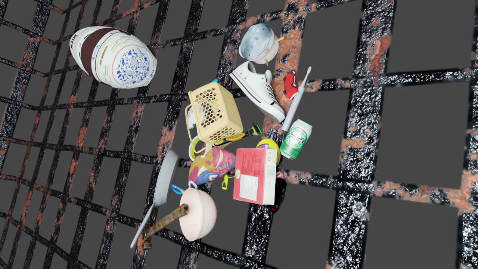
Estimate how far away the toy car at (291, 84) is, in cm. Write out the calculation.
Edge pixels: (291, 69), (290, 99)
True size ≈ 8.3 cm
Size in the image = √((291 - 290)² + (99 - 69)²) = 30 px
Focal length ≈ 340 px
Distance from the camera = focal length · true size / size in the image = 340 · 8.3 / 30 = 94.1 cm
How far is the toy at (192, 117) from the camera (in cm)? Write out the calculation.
Edge pixels: (200, 101), (189, 129)
True size ≈ 10.6 cm
Size in the image = √((200 - 189)² + (129 - 101)²) = 30 px
Distance from the camera = focal length · true size / size in the image = 340 · 10.6 / 30 = 120.1 cm
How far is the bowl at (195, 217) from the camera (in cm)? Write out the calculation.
Edge pixels: (193, 188), (193, 241)
True size ≈ 15.8 cm
Size in the image = 241 - 188 = 53 px
Distance from the camera = focal length · true size / size in the image = 340 · 15.8 / 53 = 101.4 cm
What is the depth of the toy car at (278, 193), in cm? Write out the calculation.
Edge pixels: (283, 179), (271, 211)
True size ≈ 9.0 cm
Size in the image = √((283 - 271)² + (211 - 179)²) = 34 px
Distance from the camera = focal length · true size / size in the image = 340 · 9.0 / 34 = 90.0 cm
